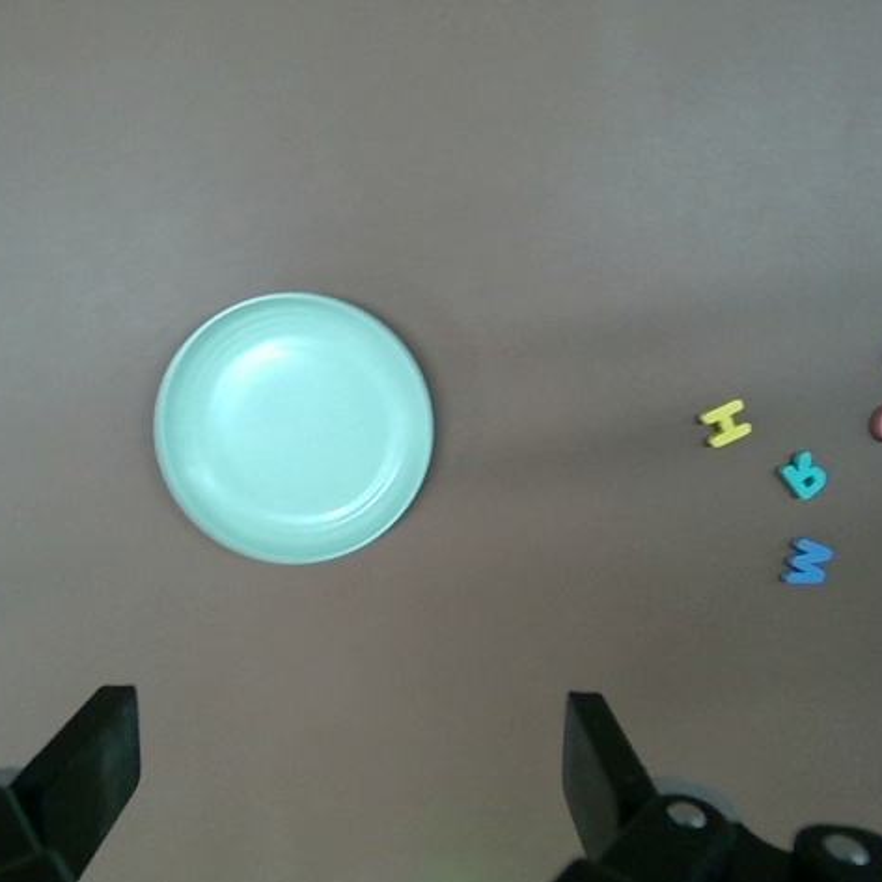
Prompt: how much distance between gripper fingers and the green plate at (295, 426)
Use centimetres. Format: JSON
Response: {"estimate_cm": 39.8}

